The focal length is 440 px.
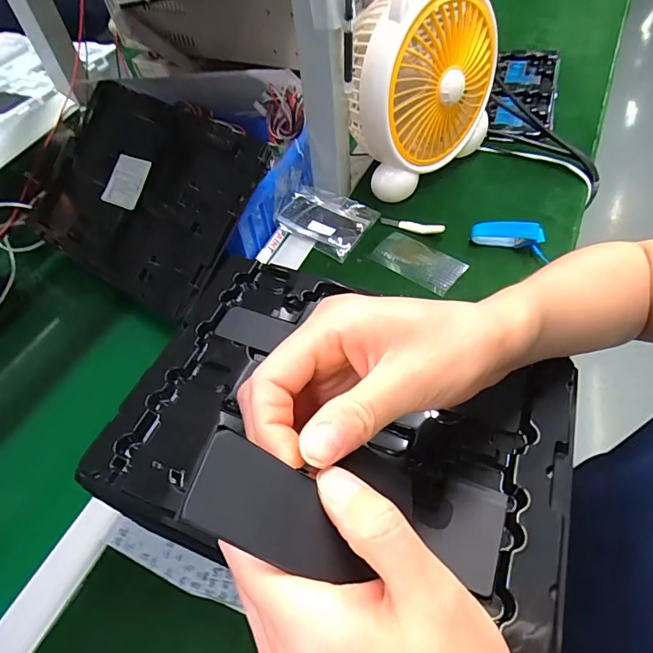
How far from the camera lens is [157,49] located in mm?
659

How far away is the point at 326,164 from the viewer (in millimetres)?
581

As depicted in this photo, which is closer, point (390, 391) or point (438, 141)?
point (390, 391)

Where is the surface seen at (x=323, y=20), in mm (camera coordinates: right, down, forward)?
(-3, -300, 436)

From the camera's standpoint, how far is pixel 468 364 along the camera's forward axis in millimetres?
190

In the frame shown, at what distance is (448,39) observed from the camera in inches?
19.67

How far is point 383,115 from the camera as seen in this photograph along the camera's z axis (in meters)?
0.52

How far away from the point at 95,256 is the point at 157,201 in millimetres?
99

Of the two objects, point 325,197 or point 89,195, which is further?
point 325,197

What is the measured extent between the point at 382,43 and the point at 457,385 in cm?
43.7

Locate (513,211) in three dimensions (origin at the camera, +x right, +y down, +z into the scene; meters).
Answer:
(0.250, -0.153, 0.593)

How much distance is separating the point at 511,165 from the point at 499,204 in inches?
3.79

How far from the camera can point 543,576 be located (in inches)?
9.19

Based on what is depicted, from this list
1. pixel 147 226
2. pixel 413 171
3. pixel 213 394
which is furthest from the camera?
pixel 413 171

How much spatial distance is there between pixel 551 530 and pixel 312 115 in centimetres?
48.1

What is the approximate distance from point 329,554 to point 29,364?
482 millimetres

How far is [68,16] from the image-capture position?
62.6 cm

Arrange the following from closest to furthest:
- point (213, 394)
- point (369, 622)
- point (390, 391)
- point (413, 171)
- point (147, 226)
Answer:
1. point (369, 622)
2. point (390, 391)
3. point (213, 394)
4. point (147, 226)
5. point (413, 171)

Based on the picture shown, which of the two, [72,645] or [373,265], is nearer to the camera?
[72,645]

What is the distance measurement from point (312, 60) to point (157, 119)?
19.8cm

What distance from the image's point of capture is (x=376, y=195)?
23.49 inches

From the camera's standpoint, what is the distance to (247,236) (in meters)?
0.53

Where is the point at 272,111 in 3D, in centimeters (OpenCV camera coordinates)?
(-7.4, -29.4, 60.8)
